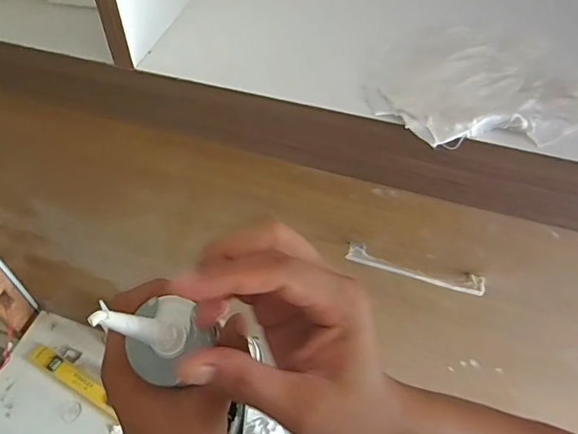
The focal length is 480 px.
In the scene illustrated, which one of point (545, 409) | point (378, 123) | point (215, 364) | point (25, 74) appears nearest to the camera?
point (215, 364)

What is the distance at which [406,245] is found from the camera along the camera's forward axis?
0.694m

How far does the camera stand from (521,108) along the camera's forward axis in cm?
42.8

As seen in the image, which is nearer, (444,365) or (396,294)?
(396,294)

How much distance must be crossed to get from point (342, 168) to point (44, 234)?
0.816 m

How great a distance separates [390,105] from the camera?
426 millimetres

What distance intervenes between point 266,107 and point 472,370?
67.5cm

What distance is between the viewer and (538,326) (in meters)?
0.747

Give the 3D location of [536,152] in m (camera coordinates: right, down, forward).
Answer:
(0.202, -0.053, 0.408)

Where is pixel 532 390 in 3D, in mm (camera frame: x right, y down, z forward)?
(418, 298, 858)

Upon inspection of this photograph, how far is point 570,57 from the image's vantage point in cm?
61.7

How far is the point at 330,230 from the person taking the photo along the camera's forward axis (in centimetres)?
71.5

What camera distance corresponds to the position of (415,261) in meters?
0.708

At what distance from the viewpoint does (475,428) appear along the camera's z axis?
1.098 ft

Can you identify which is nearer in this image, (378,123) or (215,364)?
(215,364)

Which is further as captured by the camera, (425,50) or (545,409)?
(545,409)

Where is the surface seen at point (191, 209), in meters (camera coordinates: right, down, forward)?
(-0.162, -0.013, 0.796)

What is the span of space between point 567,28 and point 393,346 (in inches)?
22.89

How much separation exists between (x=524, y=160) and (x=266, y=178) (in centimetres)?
34.4

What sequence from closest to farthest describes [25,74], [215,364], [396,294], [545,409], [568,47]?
[215,364], [25,74], [568,47], [396,294], [545,409]

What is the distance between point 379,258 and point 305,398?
509mm

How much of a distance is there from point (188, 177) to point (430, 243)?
1.194ft

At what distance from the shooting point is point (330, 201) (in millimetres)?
657
